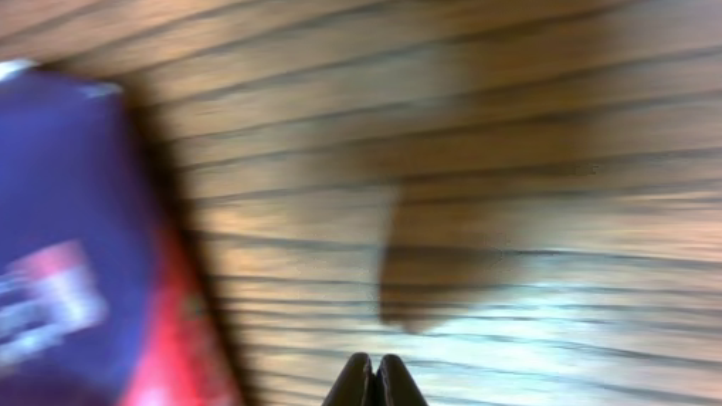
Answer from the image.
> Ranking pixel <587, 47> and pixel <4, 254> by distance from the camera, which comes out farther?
Pixel <4, 254>.
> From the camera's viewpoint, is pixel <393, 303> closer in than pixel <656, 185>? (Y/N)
N.
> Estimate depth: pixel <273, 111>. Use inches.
About 3.6in.
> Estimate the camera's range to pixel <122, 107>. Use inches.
About 3.9in.
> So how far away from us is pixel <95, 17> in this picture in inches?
About 3.7in.
